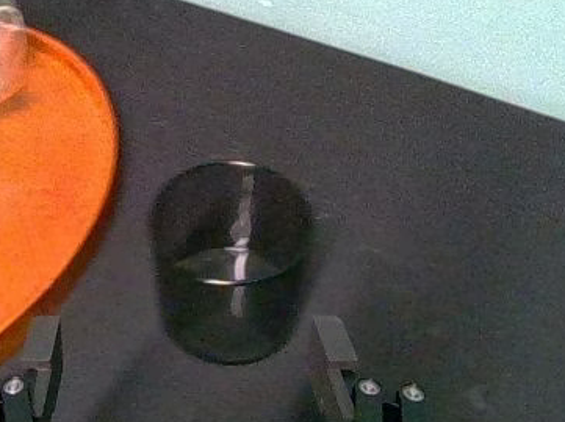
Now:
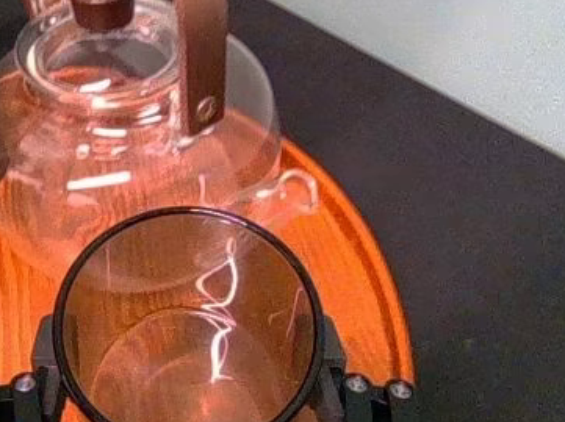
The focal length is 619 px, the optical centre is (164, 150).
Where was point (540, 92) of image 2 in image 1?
out of view
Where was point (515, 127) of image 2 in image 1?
[205, 4]
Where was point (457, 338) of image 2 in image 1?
[156, 121]
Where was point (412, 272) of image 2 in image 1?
[129, 94]
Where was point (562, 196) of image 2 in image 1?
[230, 36]
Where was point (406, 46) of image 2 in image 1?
out of view
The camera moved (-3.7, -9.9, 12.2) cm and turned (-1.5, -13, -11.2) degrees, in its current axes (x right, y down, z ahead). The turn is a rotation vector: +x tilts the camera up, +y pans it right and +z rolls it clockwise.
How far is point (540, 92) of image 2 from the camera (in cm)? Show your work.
In image 1: out of view, so can't triangulate
Estimated depth ≈ 33.9 cm
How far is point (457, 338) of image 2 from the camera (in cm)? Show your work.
In image 1: (156, 121)
Lens distortion: small
With the camera's turn undone = (156, 121) rotated by (1.5, 13, 11.2) degrees = (305, 117)
Parallax in y = 117 − 338 = -221 px
Pixels from centre = 117 − 150 = -33 px
Depth = (focal length × move down − pixels from centre × move ahead) ÷ parallax = (619 × (-9.9) − (-33) × 12.2) ÷ (-221) = (-6128.1 − (-402.6)) ÷ (-221) = -5725.5 ÷ (-221) = 25.9 cm
